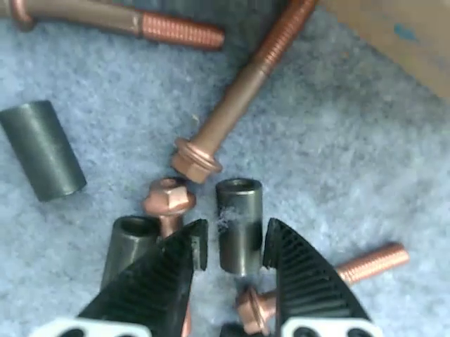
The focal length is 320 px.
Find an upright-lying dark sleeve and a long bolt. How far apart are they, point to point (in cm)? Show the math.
Upright-lying dark sleeve: pixel (239, 225), depth ≈ 11.6 cm
Long bolt: pixel (239, 97), depth ≈ 11.2 cm
Difference in the image plane ≈ 4.6 cm
Depth difference = 11.6 - 11.2 = 0.4 cm
Straight-line distance = sqrt(difference in the image plane^2 + depth difference^2) = sqrt(4.6^2 + 0.4^2) = 4.6 cm
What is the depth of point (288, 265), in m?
0.097
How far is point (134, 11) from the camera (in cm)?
10.5
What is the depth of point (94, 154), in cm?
12.5
